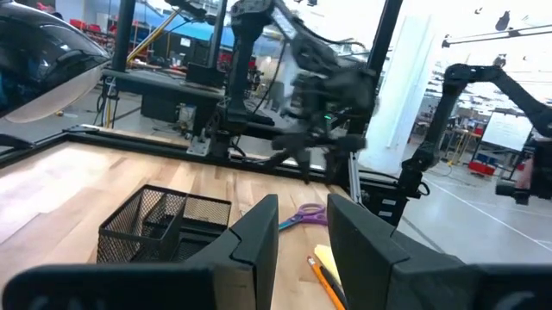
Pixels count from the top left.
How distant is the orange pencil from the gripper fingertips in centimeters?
Roughly 27.8cm

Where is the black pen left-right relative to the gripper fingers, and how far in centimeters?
5.1cm to the right

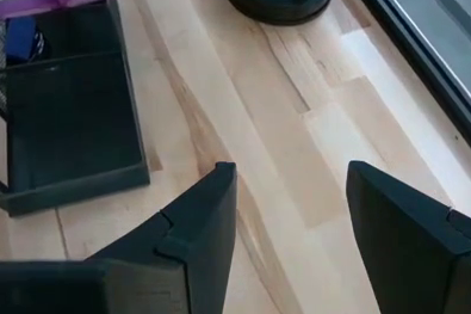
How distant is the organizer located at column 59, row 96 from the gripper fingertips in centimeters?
Roughly 29.6cm

